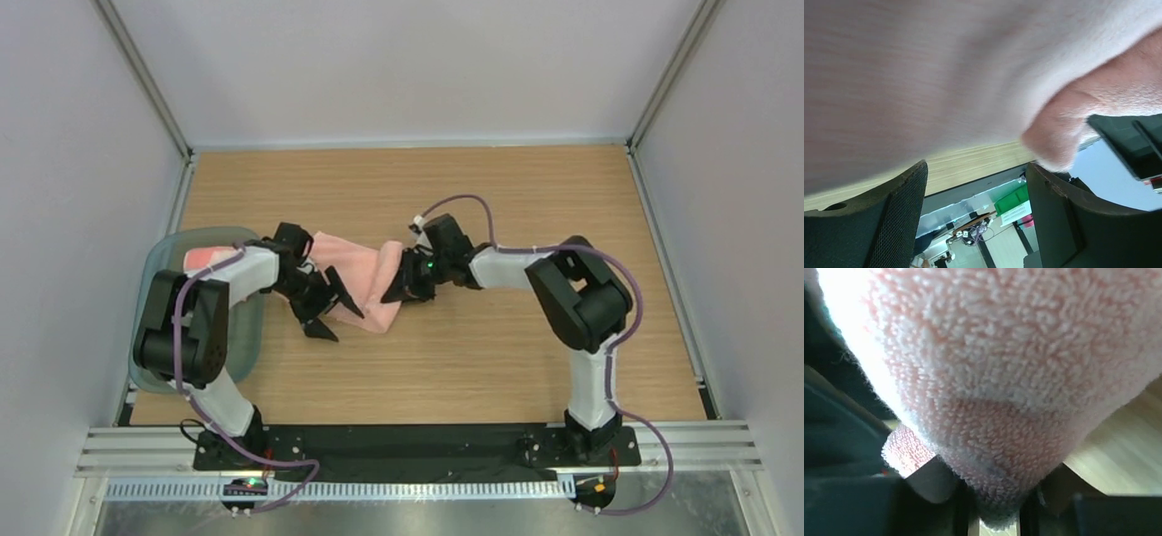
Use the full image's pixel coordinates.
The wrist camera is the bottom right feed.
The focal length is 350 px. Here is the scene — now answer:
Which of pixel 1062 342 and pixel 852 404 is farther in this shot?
pixel 852 404

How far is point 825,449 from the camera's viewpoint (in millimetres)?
180

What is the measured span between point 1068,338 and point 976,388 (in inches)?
0.81

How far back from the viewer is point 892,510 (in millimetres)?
36

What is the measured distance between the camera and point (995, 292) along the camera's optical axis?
0.056 metres

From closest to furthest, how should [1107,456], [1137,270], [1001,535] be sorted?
[1137,270], [1107,456], [1001,535]

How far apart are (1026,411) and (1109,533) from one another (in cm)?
4.3

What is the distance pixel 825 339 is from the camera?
0.783 ft

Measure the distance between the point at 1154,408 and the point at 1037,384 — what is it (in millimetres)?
57

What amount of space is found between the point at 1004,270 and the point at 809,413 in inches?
5.93

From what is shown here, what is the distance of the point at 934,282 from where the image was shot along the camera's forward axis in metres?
0.057

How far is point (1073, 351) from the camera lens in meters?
0.063

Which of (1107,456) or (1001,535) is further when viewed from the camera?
(1001,535)

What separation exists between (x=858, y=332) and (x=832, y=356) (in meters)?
0.191

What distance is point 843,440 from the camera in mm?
181

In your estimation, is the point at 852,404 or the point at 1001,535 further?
the point at 1001,535

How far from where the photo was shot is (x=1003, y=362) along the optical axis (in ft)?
0.213

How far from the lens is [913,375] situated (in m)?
0.070

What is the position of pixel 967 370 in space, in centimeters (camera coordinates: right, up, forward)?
(-0.3, 0.6, 6.7)

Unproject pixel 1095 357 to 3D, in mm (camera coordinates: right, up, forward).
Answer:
(21, 8, 65)

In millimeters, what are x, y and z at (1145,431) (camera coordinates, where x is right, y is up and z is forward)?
(53, -10, 112)

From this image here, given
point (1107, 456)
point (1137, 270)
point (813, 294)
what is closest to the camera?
point (1137, 270)
